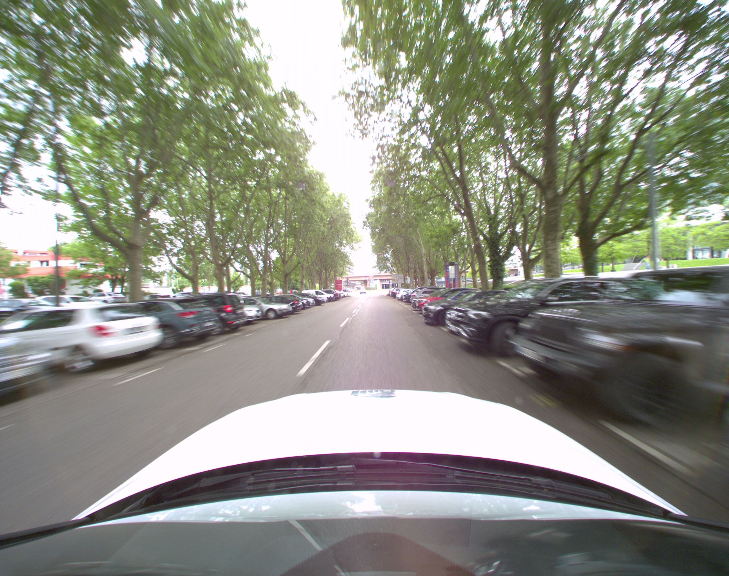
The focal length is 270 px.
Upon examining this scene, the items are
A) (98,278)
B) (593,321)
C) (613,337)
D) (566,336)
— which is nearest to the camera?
(613,337)

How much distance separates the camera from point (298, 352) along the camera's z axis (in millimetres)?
6677

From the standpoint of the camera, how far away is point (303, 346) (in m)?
7.44

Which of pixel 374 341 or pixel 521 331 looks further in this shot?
pixel 374 341

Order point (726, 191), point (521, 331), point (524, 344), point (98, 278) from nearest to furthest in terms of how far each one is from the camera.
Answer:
1. point (524, 344)
2. point (521, 331)
3. point (726, 191)
4. point (98, 278)

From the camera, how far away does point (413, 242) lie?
157 feet

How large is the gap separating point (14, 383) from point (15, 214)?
2154 centimetres

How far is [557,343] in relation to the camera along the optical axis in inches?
148

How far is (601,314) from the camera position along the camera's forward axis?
10.4ft

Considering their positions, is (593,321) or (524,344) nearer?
(593,321)

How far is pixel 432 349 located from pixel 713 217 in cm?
2005

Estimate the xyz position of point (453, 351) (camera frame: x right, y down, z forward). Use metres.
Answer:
(2.01, 1.52, 6.51)

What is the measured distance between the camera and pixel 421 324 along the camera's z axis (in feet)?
36.5

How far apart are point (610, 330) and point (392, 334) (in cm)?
613

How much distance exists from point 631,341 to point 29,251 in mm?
78914

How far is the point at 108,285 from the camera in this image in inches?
1762

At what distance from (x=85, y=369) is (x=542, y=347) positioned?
9111 millimetres

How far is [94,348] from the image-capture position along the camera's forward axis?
5956mm

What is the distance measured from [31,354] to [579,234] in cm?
2504

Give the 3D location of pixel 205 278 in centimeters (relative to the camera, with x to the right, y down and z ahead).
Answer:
(-3779, -190, 6275)

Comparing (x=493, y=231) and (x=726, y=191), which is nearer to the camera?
(x=726, y=191)

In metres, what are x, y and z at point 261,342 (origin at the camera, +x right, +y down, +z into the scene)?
(-3.34, 1.73, 8.46)

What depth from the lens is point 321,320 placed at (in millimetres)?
13801
